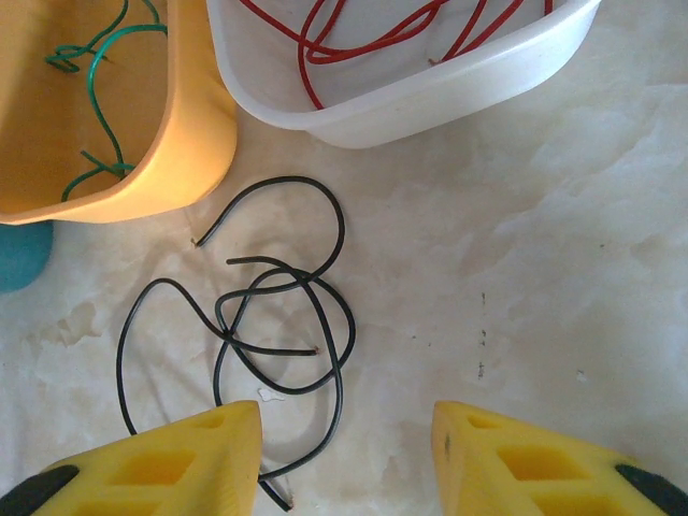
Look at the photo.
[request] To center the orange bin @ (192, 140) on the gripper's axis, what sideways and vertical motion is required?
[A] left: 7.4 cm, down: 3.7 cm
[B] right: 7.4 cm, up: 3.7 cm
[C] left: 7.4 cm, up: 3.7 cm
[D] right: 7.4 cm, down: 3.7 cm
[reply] C
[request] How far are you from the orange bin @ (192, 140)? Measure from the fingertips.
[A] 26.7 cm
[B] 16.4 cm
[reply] B
